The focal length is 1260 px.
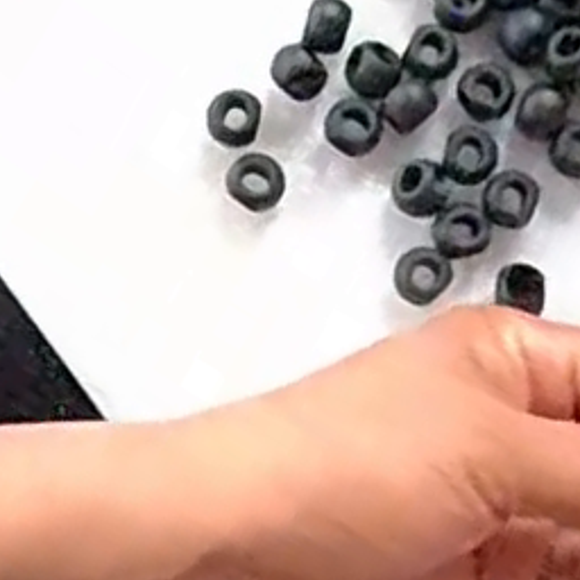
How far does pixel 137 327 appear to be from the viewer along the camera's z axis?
347 mm

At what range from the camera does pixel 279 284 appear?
1.151 ft

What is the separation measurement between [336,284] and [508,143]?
6.1cm

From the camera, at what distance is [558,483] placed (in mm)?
269

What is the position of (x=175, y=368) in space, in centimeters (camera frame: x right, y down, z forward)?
(-3.1, 2.2, 34.6)

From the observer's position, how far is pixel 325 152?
0.35 meters

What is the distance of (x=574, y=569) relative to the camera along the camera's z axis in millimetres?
304

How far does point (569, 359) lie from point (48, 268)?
144 millimetres

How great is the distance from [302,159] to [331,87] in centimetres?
2.2

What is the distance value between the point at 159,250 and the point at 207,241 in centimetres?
1.3

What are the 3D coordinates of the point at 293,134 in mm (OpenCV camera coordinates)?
(1, -43, 354)

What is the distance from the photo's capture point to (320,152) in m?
0.35

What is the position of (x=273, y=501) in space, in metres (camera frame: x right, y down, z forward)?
(-0.004, 0.044, 0.264)

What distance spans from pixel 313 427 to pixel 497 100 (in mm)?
124

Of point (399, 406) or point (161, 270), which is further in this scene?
point (161, 270)

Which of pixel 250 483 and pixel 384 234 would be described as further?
pixel 384 234

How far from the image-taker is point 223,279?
350mm

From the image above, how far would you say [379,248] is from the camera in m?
0.35

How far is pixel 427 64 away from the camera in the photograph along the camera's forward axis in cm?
34.8
